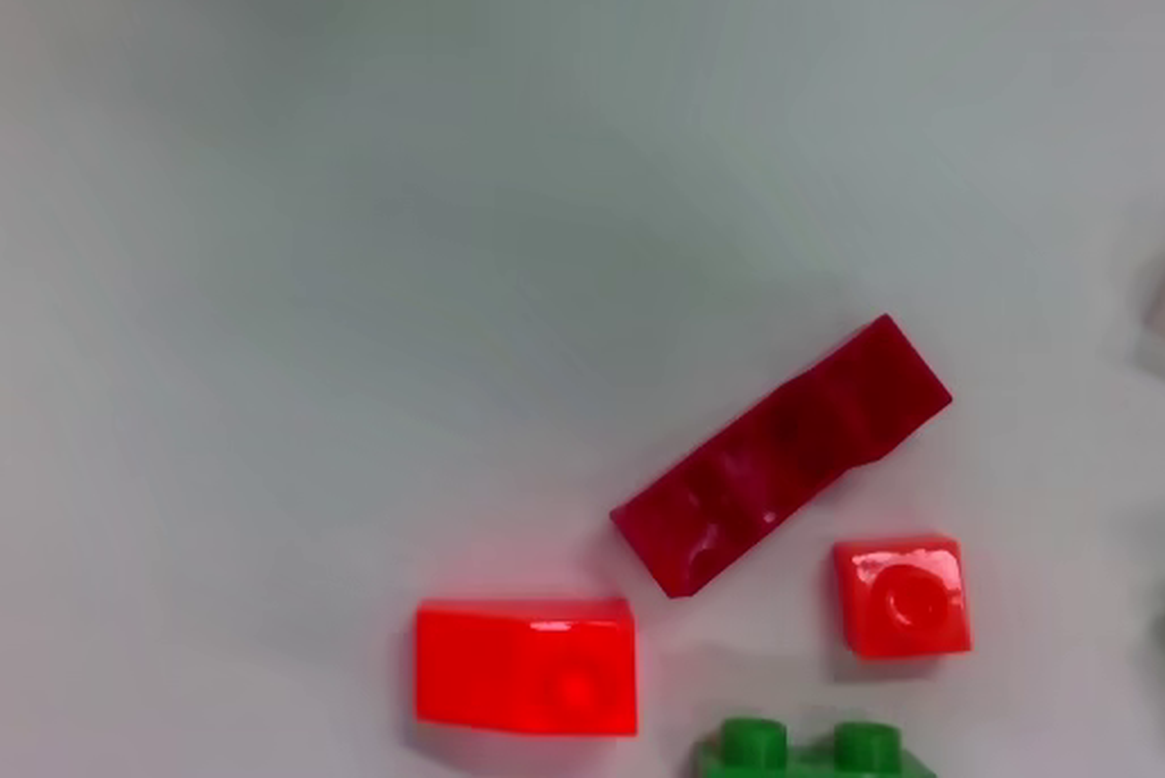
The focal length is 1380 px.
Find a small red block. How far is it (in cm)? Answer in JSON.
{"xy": [903, 595], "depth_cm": 19.8}
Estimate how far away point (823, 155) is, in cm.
21.4
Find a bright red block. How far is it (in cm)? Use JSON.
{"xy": [524, 667], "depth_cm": 19.1}
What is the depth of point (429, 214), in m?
0.22
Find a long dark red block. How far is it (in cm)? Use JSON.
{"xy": [785, 454], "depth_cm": 20.1}
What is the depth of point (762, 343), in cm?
21.1
